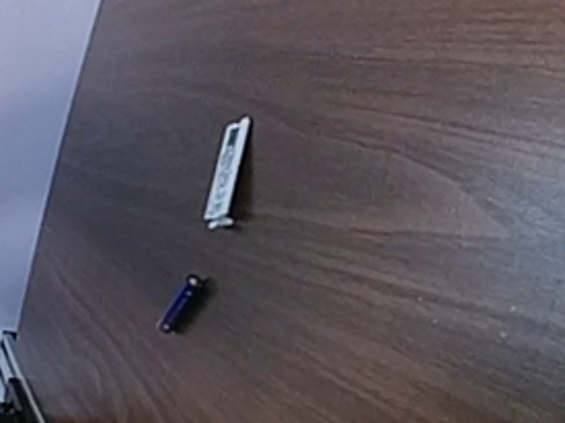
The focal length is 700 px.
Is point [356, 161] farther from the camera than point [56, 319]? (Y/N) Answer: N
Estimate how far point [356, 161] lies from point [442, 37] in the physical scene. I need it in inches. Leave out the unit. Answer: 2.5
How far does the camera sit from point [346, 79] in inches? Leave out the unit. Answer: 12.0
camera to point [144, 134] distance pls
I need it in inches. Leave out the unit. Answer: 20.1
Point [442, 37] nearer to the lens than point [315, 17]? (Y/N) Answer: Y
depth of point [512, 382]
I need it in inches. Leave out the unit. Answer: 7.8
